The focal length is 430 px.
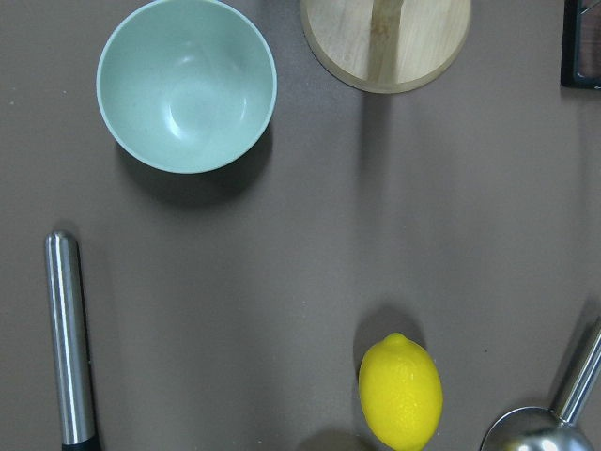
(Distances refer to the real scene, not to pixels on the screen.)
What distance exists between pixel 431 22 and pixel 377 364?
29.1 cm

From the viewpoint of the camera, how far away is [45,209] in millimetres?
375

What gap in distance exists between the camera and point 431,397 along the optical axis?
0.32 metres

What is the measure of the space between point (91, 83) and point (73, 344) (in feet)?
0.73

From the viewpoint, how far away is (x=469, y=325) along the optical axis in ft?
1.25

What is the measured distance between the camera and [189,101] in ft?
1.23

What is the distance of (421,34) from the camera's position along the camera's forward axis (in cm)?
37.5

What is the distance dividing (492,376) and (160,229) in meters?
0.32

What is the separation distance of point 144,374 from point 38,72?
0.28 metres

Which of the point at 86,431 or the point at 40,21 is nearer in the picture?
the point at 86,431

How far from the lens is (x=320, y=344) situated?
0.38 meters

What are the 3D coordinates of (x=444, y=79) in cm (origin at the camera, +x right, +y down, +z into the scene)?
(12.7, -12.9, 38.7)

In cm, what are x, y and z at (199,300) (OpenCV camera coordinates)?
(-8.8, 6.6, 37.7)

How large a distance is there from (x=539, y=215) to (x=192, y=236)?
0.31 metres

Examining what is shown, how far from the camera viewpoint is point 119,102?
33.9 centimetres

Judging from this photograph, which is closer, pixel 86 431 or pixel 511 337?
pixel 86 431

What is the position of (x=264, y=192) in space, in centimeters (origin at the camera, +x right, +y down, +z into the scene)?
(-3.3, -2.8, 38.0)

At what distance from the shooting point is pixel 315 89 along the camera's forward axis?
384 millimetres

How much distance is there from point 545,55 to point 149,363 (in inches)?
17.44

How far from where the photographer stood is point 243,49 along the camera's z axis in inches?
13.62
